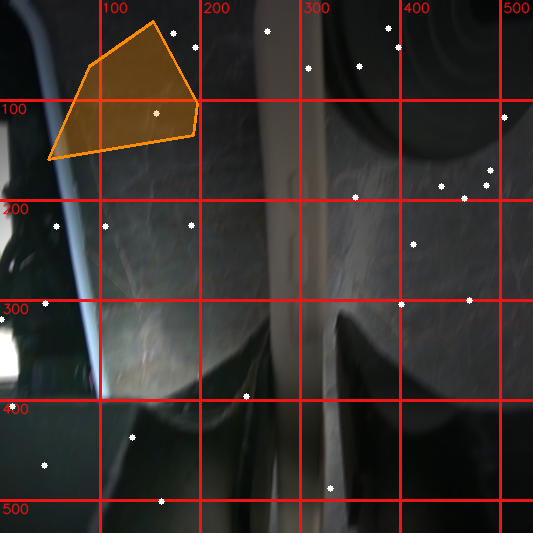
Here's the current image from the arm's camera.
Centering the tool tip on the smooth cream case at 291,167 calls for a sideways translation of 0.3 cm left.
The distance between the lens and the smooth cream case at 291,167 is 8.9 cm.
